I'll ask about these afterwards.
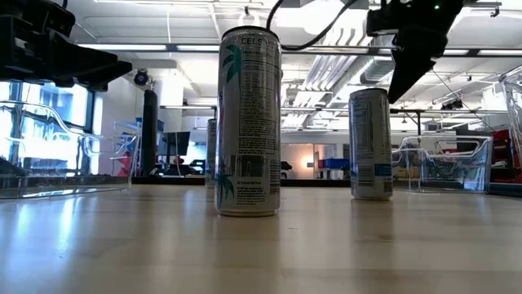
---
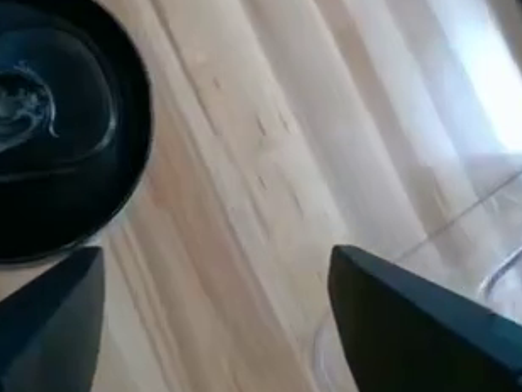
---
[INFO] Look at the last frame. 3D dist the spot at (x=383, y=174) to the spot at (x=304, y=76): 71mm
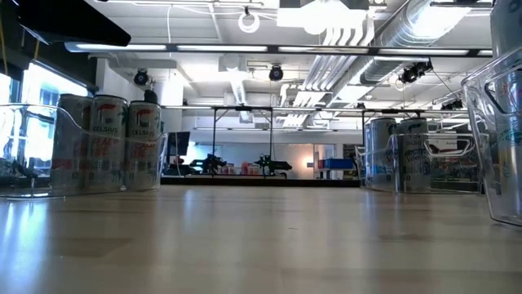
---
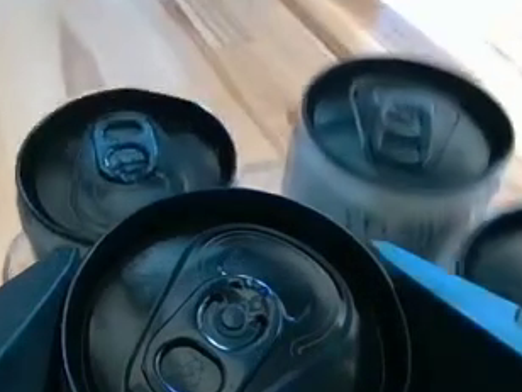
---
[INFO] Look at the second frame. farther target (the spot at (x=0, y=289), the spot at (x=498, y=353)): the spot at (x=0, y=289)
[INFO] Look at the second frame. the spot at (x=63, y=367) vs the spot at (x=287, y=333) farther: the spot at (x=287, y=333)
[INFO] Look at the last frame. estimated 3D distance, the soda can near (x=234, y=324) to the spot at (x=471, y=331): 33mm
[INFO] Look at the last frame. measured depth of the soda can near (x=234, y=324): 88mm
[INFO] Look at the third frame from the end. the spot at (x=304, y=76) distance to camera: 303mm
